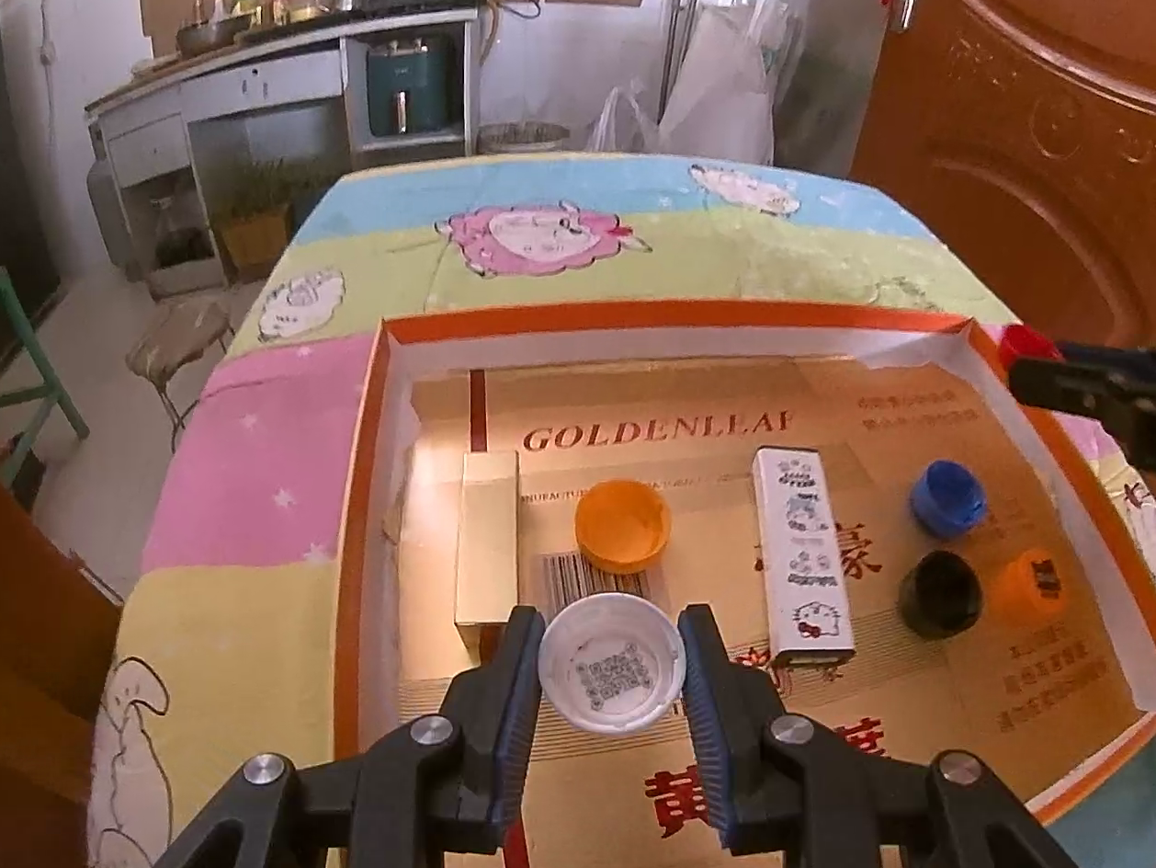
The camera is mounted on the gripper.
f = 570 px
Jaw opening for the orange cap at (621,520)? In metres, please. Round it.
0.03 metres
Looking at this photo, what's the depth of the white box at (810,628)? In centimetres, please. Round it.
16 centimetres
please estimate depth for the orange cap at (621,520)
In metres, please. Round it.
0.18 metres
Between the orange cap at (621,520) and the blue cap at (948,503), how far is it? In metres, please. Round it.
0.13 metres
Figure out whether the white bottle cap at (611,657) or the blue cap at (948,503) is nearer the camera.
the white bottle cap
